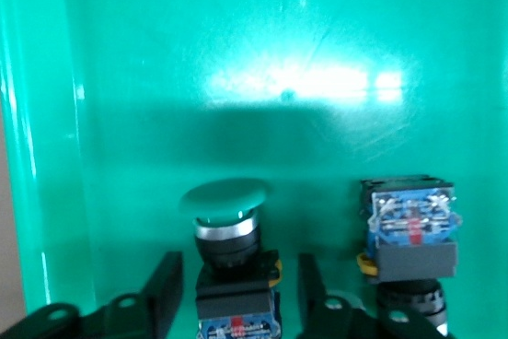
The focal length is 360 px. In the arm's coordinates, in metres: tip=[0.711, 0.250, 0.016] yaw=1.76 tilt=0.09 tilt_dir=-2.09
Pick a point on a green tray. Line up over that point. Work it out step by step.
Green tray: at (309, 58)
Going straight down, the gripper lands at: (242, 273)
Offset right in the picture ~ 0.032 m
Offset up in the picture ~ 0.100 m
Picture right, in the arm's axes = (cos(yaw), sin(yaw)) = (cos(1.76), sin(1.76)) = (-0.188, 0.982)
Picture up, in the arm's axes = (-sin(yaw), cos(yaw)) = (-0.982, -0.188)
Move = offset right * picture right + offset up * picture up = 0.032 * (-0.188, 0.982) + 0.100 * (-0.982, -0.188) = (-0.104, 0.013) m
Goal = tip + move = (0.711, 0.250) + (-0.104, 0.013) = (0.607, 0.263) m
Distance to move = sqrt((-0.104)**2 + 0.013**2) = 0.105 m
Already lined up (within 0.02 m)? 0.105 >= 0.02, so no
